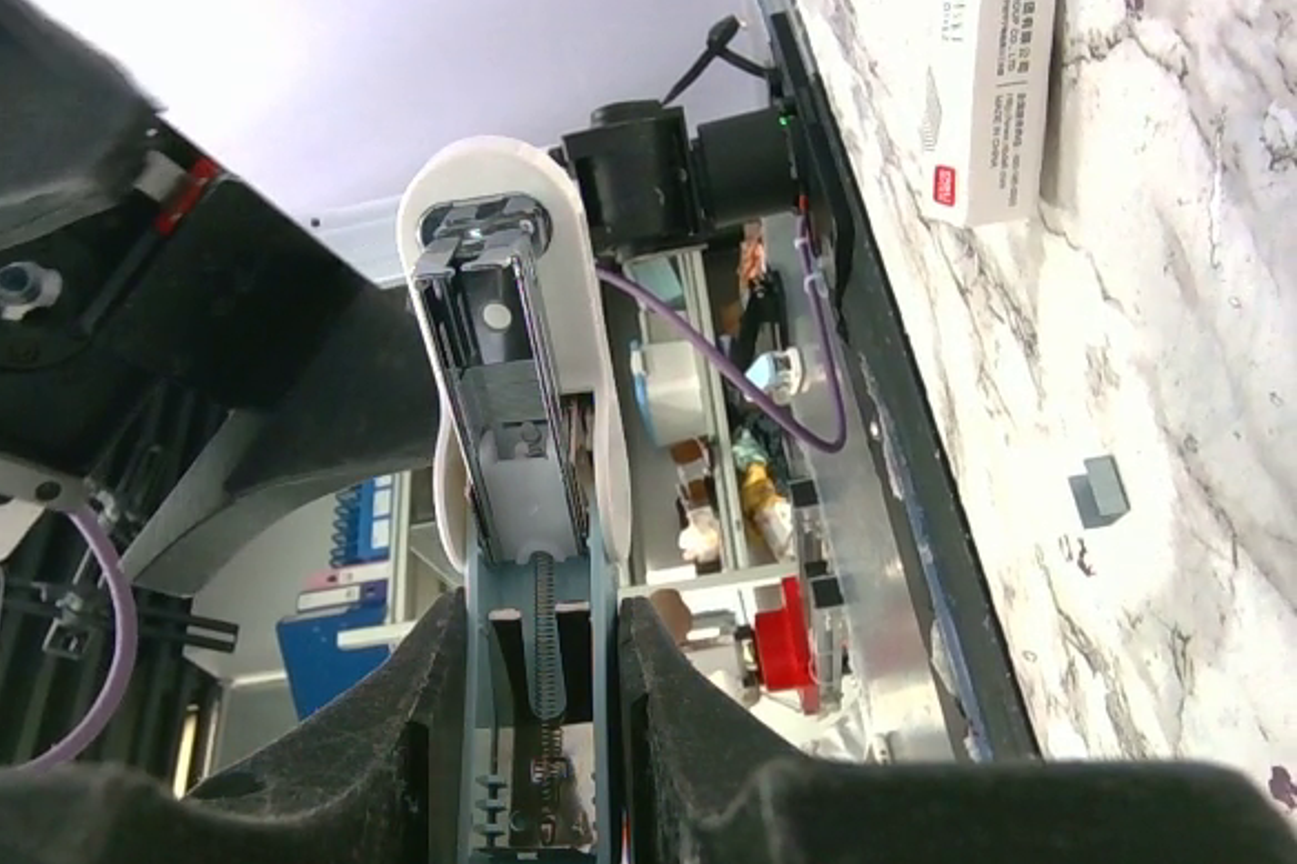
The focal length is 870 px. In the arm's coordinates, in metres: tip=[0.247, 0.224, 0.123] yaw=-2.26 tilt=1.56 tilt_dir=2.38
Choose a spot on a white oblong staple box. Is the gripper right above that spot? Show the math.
White oblong staple box: at (993, 5)
Where the gripper would land: (1291, 506)
Error right in the picture ≈ -0.046 m
Error up in the picture ≈ -0.099 m, ignoring height (the point only appears above the landing spot because of the viewpoint)
Picture right, in the arm's axes = (cos(yaw), sin(yaw)) = (cos(-2.26), sin(-2.26)) = (-0.636, -0.772)
Picture up, in the arm's axes = (-sin(yaw), cos(yaw)) = (0.772, -0.636)
Move = error right × picture right + error up × picture up = -0.046 × (-0.636, -0.772) + (-0.099) × (0.772, -0.636) = (-0.047, 0.098) m
Goal = tip + move = (0.247, 0.224) + (-0.047, 0.098) = (0.200, 0.322) m
Length of the move = √((-0.047)² + 0.098²) = 0.109 m
Lined up (within 0.02 m)? 0.109 ≥ 0.02, so no
